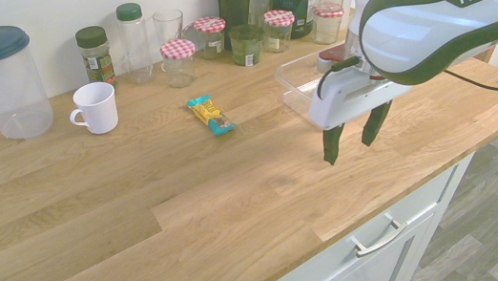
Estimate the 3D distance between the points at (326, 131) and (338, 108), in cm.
7.5
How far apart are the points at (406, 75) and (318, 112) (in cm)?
16.0
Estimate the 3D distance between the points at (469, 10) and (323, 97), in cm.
21.4
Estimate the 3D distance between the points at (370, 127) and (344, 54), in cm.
16.7
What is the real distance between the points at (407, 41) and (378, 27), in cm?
3.2
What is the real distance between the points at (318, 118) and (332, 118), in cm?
1.9
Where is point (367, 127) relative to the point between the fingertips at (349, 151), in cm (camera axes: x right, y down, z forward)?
3.2, -4.0, 0.3
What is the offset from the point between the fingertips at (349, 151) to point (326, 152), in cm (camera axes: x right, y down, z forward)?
-4.6, -0.2, -2.4
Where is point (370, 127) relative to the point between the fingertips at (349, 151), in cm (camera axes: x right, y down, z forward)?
3.4, -4.0, -0.2
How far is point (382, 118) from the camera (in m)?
0.61
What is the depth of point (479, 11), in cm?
30.5
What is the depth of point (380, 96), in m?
0.55
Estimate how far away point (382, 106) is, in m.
0.59
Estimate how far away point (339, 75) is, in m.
0.50
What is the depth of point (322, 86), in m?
0.49
